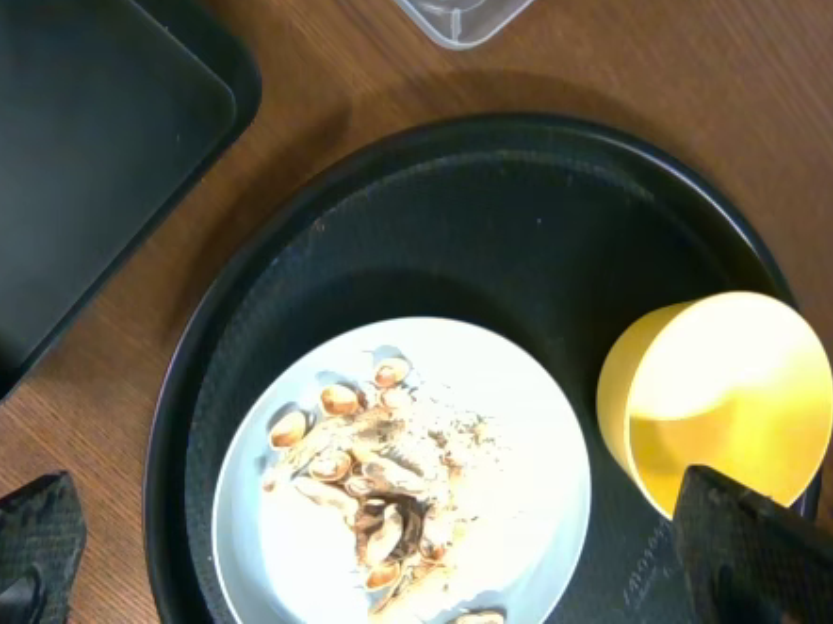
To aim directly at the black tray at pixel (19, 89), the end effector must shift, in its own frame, up.
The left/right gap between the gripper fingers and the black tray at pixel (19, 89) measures 15.6 centimeters left.
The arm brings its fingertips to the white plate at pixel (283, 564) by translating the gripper 4.8 centimeters left, 18.0 centimeters down and 13.5 centimeters forward.
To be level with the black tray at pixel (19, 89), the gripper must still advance 20.0 centimeters.
